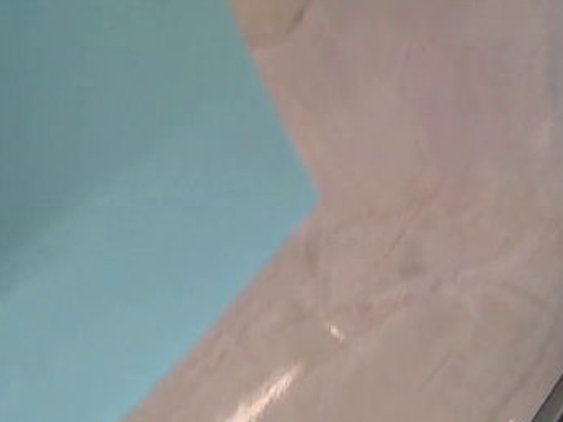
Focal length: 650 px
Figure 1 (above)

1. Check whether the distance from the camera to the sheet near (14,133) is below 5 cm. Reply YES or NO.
NO
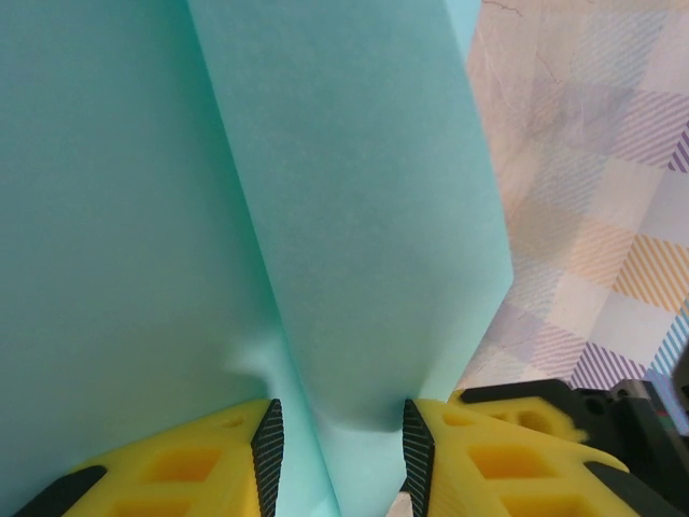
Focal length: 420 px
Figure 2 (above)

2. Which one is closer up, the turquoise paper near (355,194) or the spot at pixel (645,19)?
the turquoise paper near (355,194)
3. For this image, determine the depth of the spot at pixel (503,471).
7.0 cm
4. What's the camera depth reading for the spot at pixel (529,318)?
25.5 cm
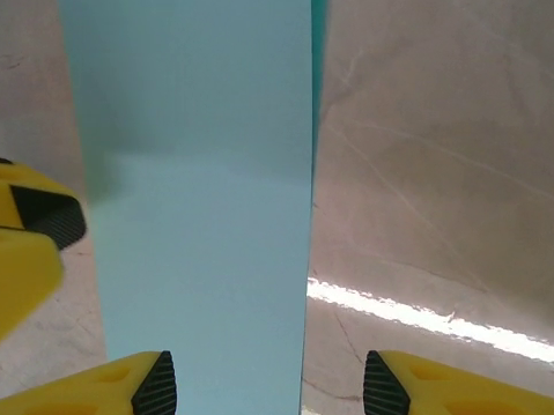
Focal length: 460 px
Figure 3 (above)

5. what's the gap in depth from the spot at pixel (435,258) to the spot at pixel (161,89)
2.9 cm
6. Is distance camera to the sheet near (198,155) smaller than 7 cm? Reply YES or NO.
NO
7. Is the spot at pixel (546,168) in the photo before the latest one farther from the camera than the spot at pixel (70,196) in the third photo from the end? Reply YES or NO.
YES
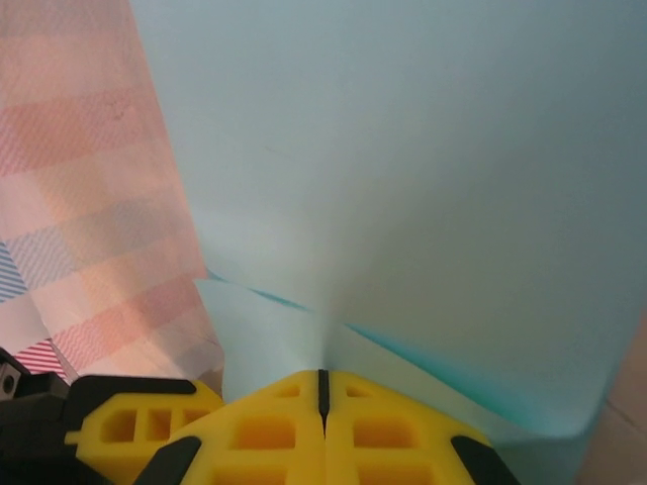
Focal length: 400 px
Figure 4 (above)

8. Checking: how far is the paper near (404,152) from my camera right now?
5.8 cm
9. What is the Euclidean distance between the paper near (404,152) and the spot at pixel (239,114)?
3.9 cm
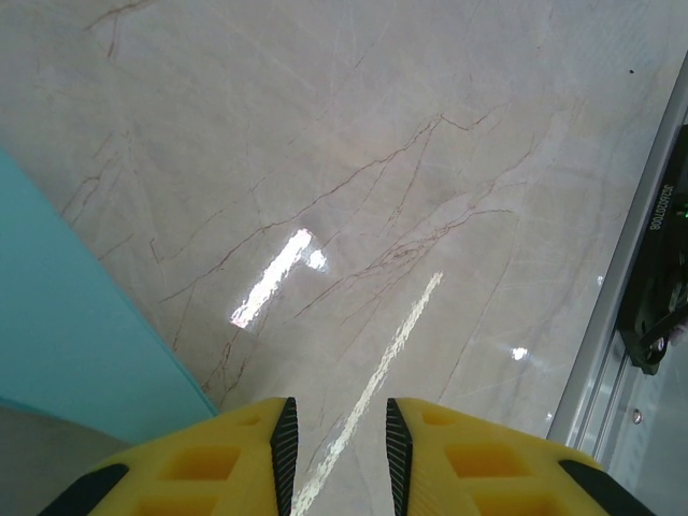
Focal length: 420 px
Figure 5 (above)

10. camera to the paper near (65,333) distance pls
6.8 cm
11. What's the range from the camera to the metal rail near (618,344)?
27.3 cm
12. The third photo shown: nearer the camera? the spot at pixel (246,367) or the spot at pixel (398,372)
the spot at pixel (398,372)
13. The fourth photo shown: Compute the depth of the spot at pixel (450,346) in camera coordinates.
6.6 cm
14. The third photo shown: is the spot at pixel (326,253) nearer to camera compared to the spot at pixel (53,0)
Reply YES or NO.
YES
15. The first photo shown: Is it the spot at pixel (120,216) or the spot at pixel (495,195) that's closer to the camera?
the spot at pixel (120,216)
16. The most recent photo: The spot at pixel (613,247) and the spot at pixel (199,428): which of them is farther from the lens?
the spot at pixel (613,247)
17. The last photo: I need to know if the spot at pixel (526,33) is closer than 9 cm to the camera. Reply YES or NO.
NO
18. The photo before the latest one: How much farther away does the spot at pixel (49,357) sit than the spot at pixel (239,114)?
56.5 cm
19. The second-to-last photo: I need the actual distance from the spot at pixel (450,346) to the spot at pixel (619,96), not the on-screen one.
4.2 cm
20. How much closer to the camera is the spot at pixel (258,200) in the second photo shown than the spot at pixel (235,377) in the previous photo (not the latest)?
5.9 cm
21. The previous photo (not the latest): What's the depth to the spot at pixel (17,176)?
27.4 cm
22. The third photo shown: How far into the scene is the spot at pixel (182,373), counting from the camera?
17.8 cm
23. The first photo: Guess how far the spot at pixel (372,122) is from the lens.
19.4 cm
